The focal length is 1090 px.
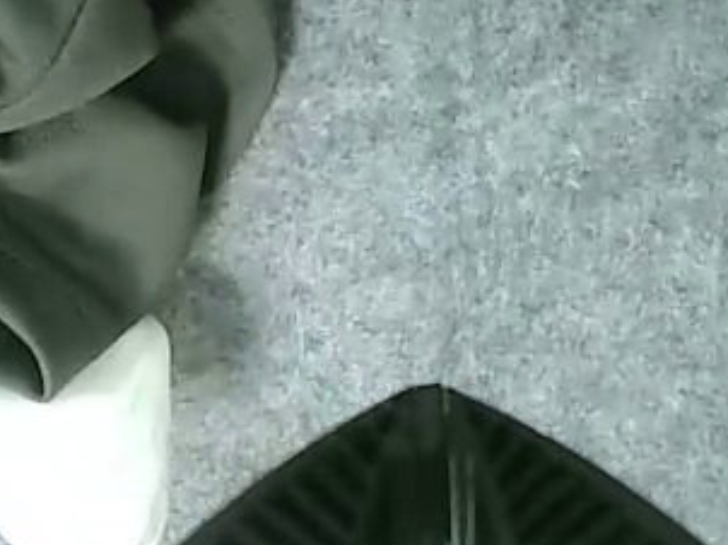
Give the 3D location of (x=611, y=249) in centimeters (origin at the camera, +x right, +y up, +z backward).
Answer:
(4.9, 0.4, -21.1)

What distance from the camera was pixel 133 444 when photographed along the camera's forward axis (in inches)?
7.95

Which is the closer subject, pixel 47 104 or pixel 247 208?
pixel 47 104

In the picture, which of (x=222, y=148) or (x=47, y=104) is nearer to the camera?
(x=47, y=104)

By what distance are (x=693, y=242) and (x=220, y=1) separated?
0.100m

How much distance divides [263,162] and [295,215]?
1.2cm

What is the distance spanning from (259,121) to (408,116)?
29 millimetres

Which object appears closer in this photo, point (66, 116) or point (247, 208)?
point (66, 116)

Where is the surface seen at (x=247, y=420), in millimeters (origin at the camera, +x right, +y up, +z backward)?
(-25, -32, -239)

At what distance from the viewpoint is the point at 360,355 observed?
22.9 centimetres

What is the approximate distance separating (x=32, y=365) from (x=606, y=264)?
10.6 centimetres

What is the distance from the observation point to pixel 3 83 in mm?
182

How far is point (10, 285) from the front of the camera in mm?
195

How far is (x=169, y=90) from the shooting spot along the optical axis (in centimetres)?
20.4

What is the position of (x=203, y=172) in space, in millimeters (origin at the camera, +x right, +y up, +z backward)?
(-30, 19, -208)

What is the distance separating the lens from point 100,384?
0.666 ft

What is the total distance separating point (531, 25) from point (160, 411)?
0.324ft

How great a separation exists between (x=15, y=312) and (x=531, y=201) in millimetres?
94

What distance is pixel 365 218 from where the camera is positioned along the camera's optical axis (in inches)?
8.59

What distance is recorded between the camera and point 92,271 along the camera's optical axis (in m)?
0.207

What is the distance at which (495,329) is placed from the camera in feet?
0.726
